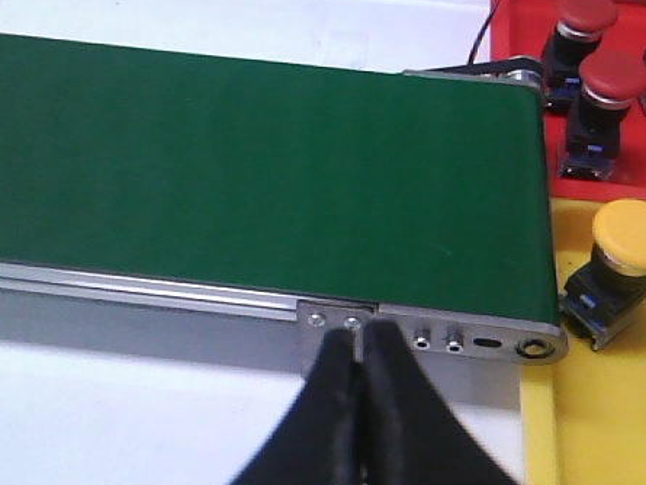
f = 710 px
Q: Depth of the green conveyor belt at column 215, row 167 from the viewer? Tell me briefly.
A: About 346 mm from the camera.
Q: For my depth test, please say which of the yellow tray at column 636, row 436 and the surface at column 293, row 53 is the farther object. Tell me briefly.
A: The surface at column 293, row 53 is farther.
Q: Could you estimate how far the surface at column 337, row 323 is from the camera? Tell me briefly.
A: It's about 309 mm away.
Q: Along the viewing direction, how far away is the surface at column 617, row 283? Tell me briefly.
A: That's 325 mm.
Q: The surface at column 617, row 323 is less than 810 mm from camera, true?
A: yes
Q: For this image, determine the depth of the surface at column 154, row 333. Tell me briefly.
A: Somewhere near 374 mm.
Q: How much distance separates the camera from the surface at column 497, row 395? Tell me briefly.
A: Roughly 352 mm.
Q: How far is the surface at column 516, row 204 from where the picture was taken? Tell me briefly.
A: Roughly 331 mm from the viewpoint.
